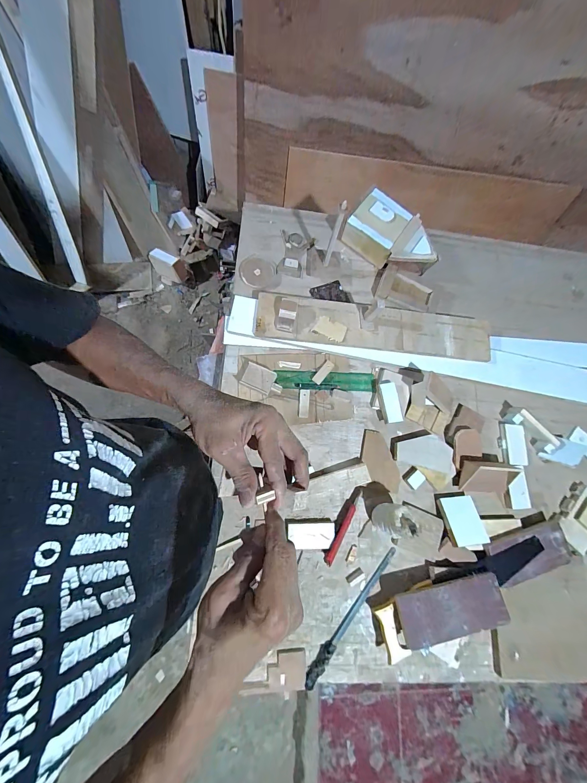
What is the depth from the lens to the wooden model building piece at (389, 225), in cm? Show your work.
Edges: (353, 210), (432, 265)
True size across the view ≈ 25.6 cm
Size in pixels = √((432 − 353)² + (265 − 210)²) = 96 px
Focal length ≈ 290 px
Distance = focal length × true size / size in pixels = 290 × 25.6 / 96 = 77.3 cm
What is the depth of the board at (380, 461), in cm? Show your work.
Edges: (365, 429), (395, 493)
True size across the view ≈ 16.9 cm
Size in pixels = √((395 − 365)² + (493 − 429)²) = 71 px
Distance = focal length × true size / size in pixels = 290 × 16.9 / 71 = 69.0 cm
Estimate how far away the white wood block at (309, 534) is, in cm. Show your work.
Edges: (287, 534), (335, 533)
True size across the view ≈ 10.6 cm
Size in pixels = √((335 − 287)² + (534 − 533)²) = 48 px
Distance = focal length × true size / size in pixels = 290 × 10.6 / 48 = 64.0 cm
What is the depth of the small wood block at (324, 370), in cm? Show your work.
Edges: (332, 361), (314, 382)
True size across the view ≈ 6.9 cm
Size in pixels = √((332 − 314)² + (382 − 361)²) = 28 px
Distance = focal length × true size / size in pixels = 290 × 6.9 / 28 = 71.5 cm
